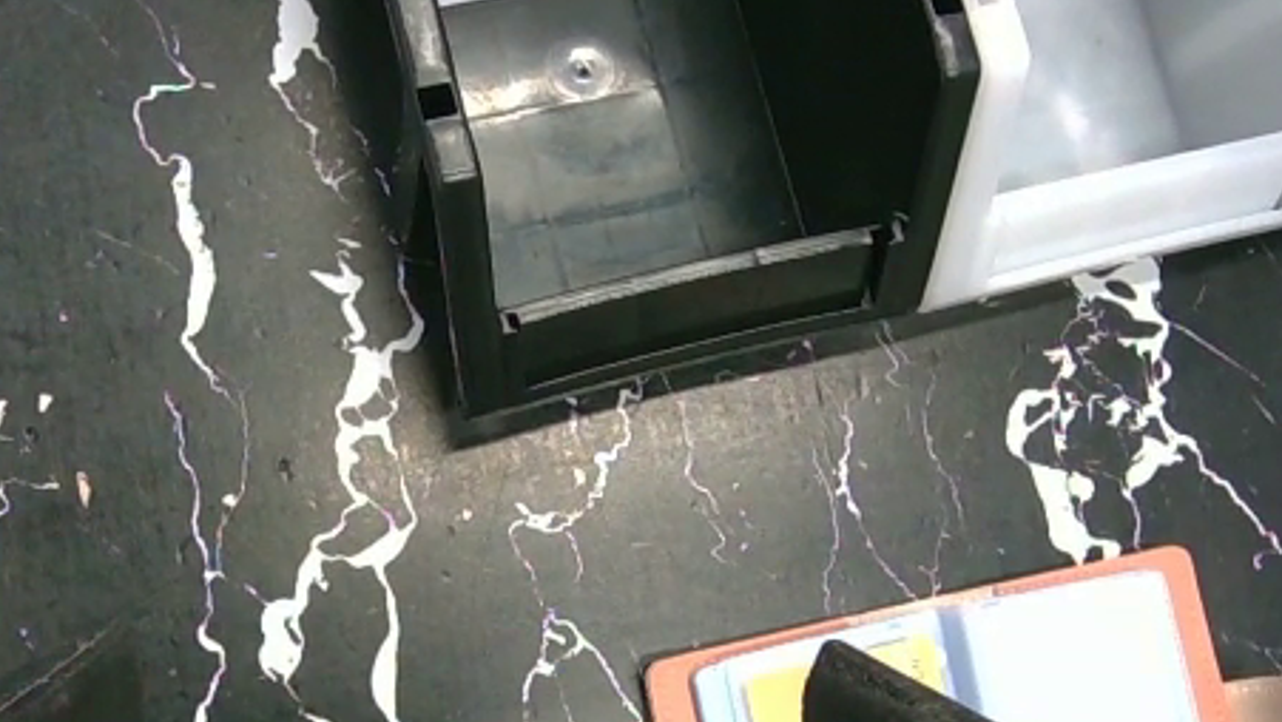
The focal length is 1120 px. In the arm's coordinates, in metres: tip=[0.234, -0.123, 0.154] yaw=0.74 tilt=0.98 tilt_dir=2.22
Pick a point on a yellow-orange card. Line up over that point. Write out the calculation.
Yellow-orange card: pixel (771, 697)
Where the gripper would land: (409, 649)
Offset right in the image: about 0.092 m
Offset up in the image: about -0.012 m
Image right, in the arm's axes = (cos(yaw), sin(yaw)) = (cos(0.74), sin(0.74)) = (0.738, 0.674)
Image up, in the arm's axes = (-sin(yaw), cos(yaw)) = (-0.674, 0.738)
Move = offset right * image right + offset up * image up = 0.092 * (0.738, 0.674) + (-0.012) * (-0.674, 0.738) = (0.076, 0.053) m
New position = tip + move = (0.234, -0.123) + (0.076, 0.053) = (0.310, -0.070) m
Distance to move = sqrt(0.076^2 + 0.053^2) = 0.093 m
Lined up before the move (within 0.02 m)? 0.093 >= 0.02, so no
